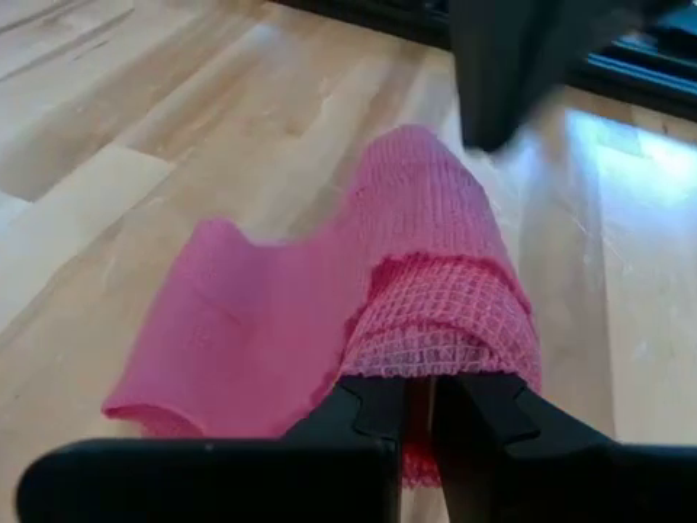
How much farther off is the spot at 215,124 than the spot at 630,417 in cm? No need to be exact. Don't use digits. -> Ten centimetres.
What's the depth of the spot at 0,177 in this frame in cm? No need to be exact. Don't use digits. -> Twenty-three centimetres.
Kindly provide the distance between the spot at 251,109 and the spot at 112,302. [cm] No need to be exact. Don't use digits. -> Fifteen centimetres.
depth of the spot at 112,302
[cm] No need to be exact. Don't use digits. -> Nineteen centimetres.
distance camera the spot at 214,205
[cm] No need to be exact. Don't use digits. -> Twenty-three centimetres.
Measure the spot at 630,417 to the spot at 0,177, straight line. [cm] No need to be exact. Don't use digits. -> Thirty centimetres.
